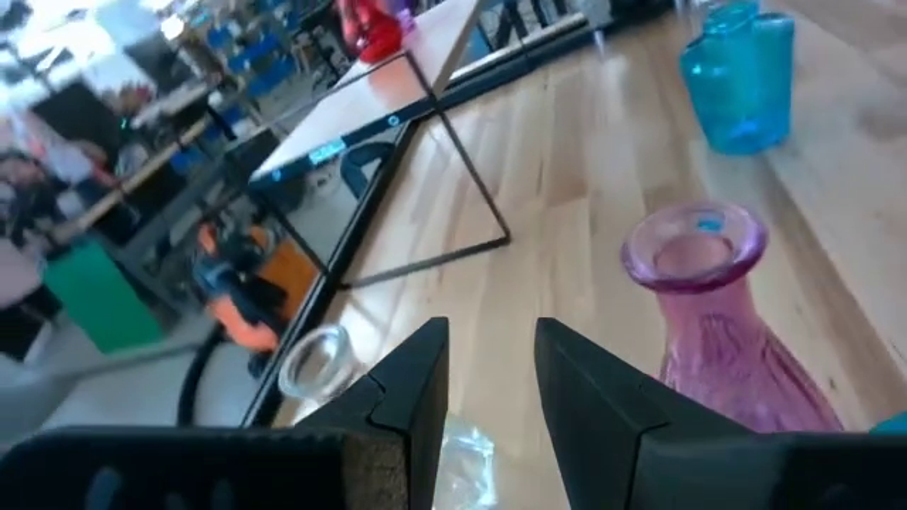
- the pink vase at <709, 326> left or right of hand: Right.
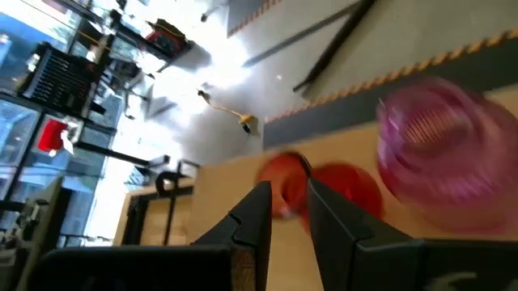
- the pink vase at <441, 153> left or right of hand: Right.
